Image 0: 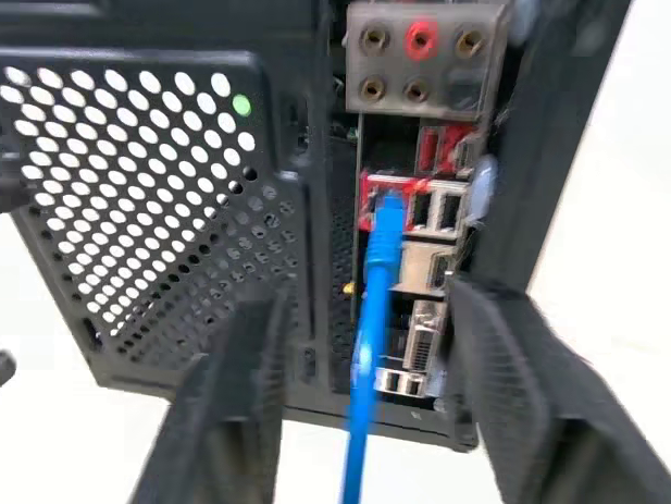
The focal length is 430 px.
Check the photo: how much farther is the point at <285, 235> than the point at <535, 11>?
Approximately 5.0 cm

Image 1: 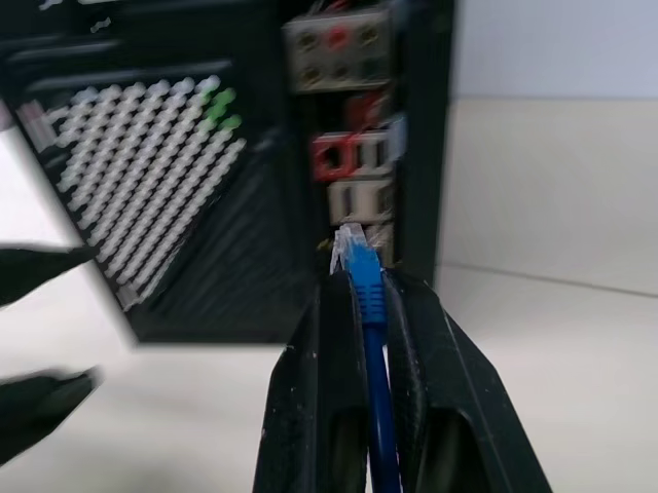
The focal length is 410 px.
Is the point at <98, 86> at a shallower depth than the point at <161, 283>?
Yes

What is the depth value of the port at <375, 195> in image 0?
Approximately 13.1 cm

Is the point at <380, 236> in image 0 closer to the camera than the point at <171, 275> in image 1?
Yes

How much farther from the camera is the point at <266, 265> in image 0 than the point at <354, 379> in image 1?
9.4 cm

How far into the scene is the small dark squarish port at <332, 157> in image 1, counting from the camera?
Approximately 17.7 cm

